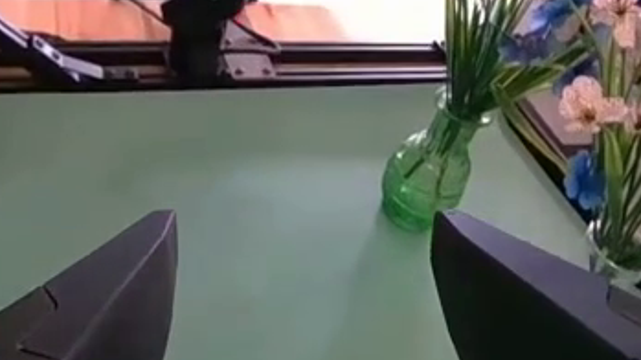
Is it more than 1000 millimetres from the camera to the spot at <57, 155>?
No

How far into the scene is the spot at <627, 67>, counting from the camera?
About 337 millimetres

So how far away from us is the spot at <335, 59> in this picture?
About 720 millimetres

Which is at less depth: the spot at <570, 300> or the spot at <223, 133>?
The spot at <570, 300>

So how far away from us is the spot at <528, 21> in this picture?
About 399 millimetres

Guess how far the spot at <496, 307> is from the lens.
About 87 millimetres

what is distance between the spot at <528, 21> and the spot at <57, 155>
About 396 millimetres

